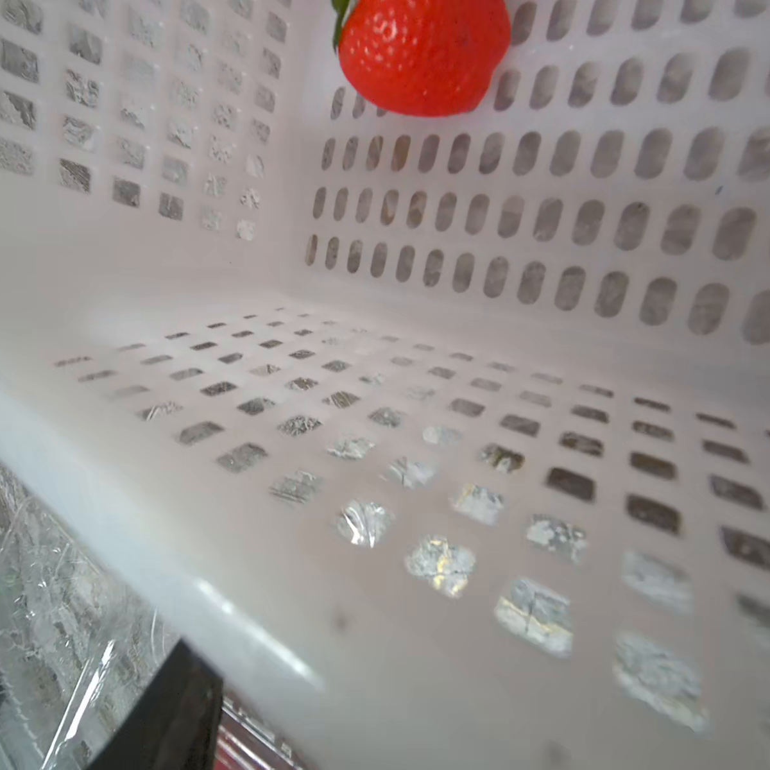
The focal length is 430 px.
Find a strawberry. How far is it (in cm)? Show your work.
Location: (419, 52)
Edge pixels: (339, 58), (502, 58)
Span in the image = 502 − 339 = 163 px
Physical span ≈ 4.5 cm
Distance = focal length × physical span / span in the image = 430 × 4.5 / 163 = 11.9 cm
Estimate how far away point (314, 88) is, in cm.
16.4
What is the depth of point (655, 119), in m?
0.108
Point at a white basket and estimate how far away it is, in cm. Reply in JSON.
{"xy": [753, 341], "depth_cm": 10.0}
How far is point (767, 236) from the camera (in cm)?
9.8
